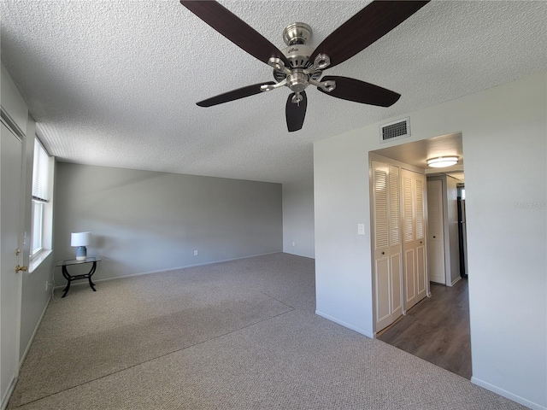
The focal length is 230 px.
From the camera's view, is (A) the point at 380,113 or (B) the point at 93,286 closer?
(A) the point at 380,113

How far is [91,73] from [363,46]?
1736mm

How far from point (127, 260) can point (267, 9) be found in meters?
5.26

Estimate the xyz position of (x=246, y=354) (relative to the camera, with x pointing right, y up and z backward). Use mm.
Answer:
(-258, -1429, -2211)

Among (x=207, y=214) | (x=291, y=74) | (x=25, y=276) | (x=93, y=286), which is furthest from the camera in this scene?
(x=207, y=214)

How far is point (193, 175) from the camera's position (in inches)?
229

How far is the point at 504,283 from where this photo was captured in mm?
1720

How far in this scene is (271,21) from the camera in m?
1.15

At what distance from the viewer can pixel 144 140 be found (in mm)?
3010

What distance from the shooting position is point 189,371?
197 cm

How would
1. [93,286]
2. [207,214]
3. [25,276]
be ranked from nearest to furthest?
[25,276] < [93,286] < [207,214]

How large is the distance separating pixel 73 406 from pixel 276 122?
9.24 feet

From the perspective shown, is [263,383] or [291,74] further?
[263,383]

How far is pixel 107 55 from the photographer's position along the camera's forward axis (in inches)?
54.4

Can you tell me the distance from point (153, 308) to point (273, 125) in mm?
2990

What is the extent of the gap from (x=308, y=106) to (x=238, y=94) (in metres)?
0.97

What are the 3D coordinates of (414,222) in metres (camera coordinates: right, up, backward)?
(2.06, -0.26, -3.37)

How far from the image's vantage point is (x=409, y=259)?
3229 millimetres

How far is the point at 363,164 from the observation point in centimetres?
258

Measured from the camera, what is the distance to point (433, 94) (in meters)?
1.87

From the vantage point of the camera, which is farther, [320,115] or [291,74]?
[320,115]

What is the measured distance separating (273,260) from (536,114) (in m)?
5.57

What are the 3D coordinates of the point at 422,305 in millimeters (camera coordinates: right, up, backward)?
(2141, -1441, -3312)
